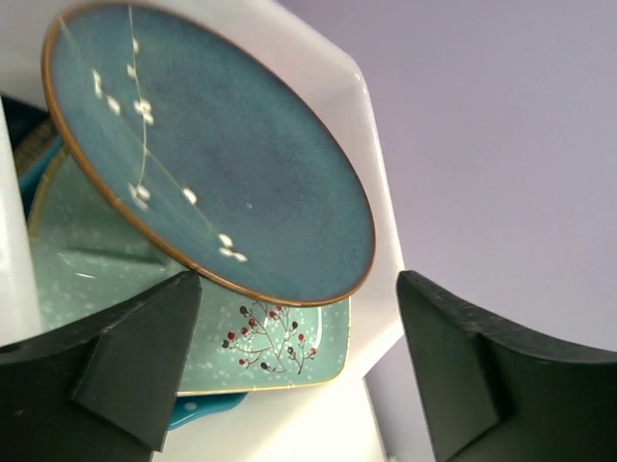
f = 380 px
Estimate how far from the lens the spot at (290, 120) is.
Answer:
27.9 cm
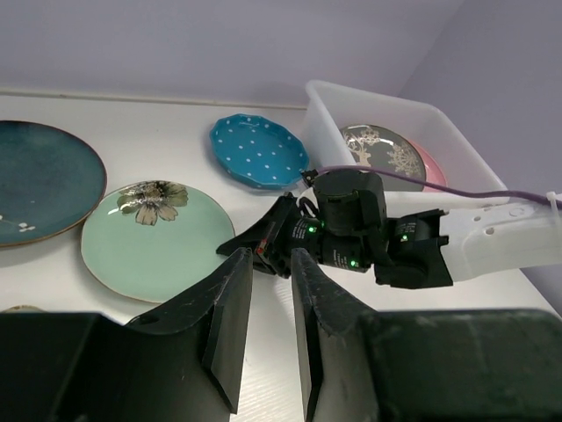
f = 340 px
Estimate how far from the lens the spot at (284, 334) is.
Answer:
45.4 cm
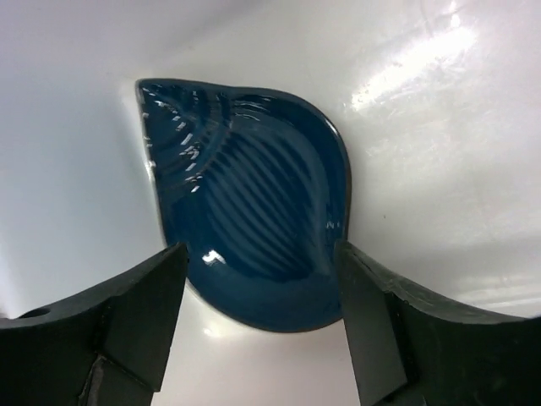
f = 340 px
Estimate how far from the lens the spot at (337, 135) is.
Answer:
21.6 cm
